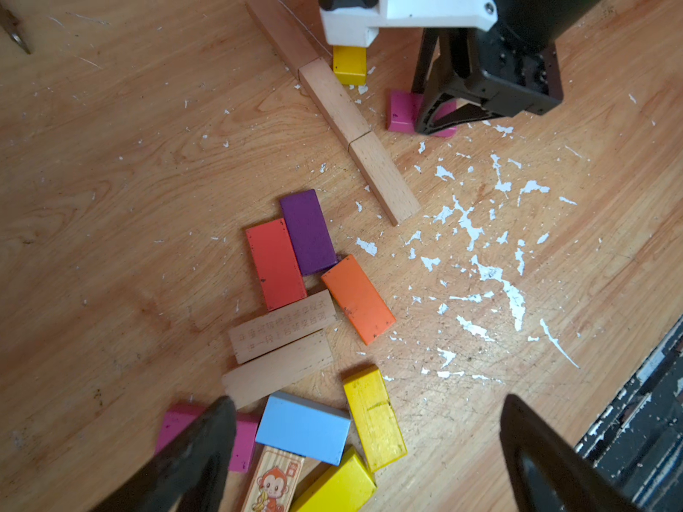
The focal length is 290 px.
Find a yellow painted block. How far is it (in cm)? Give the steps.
Location: (374, 429)
Edges: (354, 423), (393, 410)
Apparent span = √((393 − 354)² + (423 − 410)²) = 41 px
Physical span ≈ 2.9 cm
Depth = focal length × physical span / apparent span = 290 × 2.9 / 41 = 20.5 cm
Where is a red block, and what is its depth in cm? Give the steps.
Location: (274, 264)
Edges: (263, 223), (287, 303)
Apparent span = √((287 − 263)² + (303 − 223)²) = 84 px
Physical span ≈ 6.0 cm
Depth = focal length × physical span / apparent span = 290 × 6.0 / 84 = 20.7 cm
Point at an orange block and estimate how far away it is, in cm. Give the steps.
Location: (358, 300)
Edges: (336, 265), (382, 333)
Apparent span = √((382 − 336)² + (333 − 265)²) = 82 px
Physical span ≈ 6.0 cm
Depth = focal length × physical span / apparent span = 290 × 6.0 / 82 = 21.2 cm
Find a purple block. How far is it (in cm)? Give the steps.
Location: (308, 230)
Edges: (295, 193), (321, 272)
Apparent span = √((321 − 295)² + (272 − 193)²) = 83 px
Physical span ≈ 6.2 cm
Depth = focal length × physical span / apparent span = 290 × 6.2 / 83 = 21.7 cm
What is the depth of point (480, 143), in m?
0.277
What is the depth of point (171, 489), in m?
0.064
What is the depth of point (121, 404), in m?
0.199
